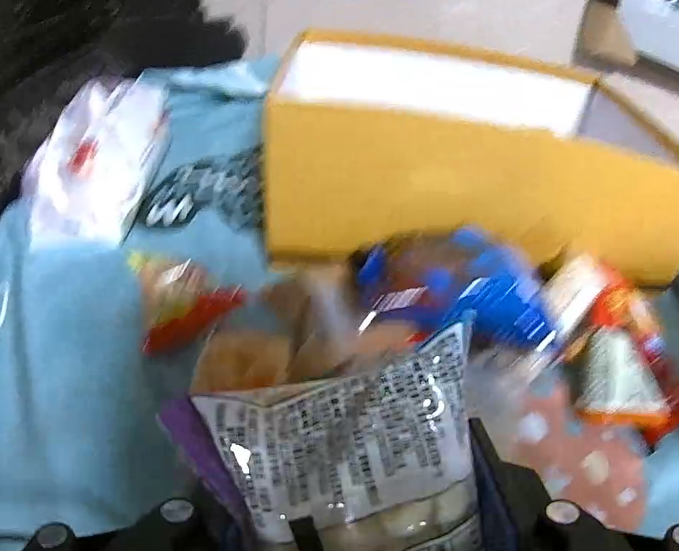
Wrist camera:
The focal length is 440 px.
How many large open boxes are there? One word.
One

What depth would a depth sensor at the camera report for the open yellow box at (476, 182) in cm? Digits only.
24.4

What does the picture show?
A gripper holds a printed plastic packet above a blue cloth scattered with other colorful packets, with an open yellow box behind them.

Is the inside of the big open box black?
No, the inside of the big open box is white.

